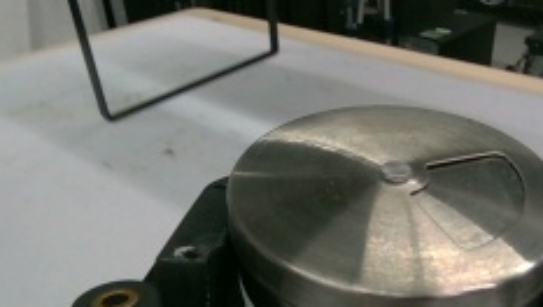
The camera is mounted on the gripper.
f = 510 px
Calculate the distance from the surface at (450, 80) to the surface at (245, 89).
Answer: Approximately 18.6 cm
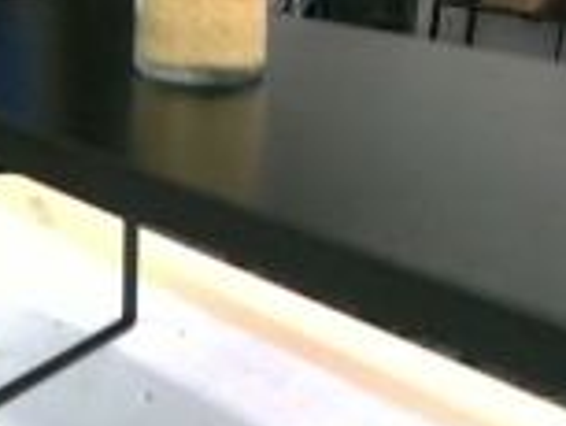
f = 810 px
Calculate the distance from the surface at (349, 20) to the surface at (390, 272).
Answer: Approximately 236.5 cm
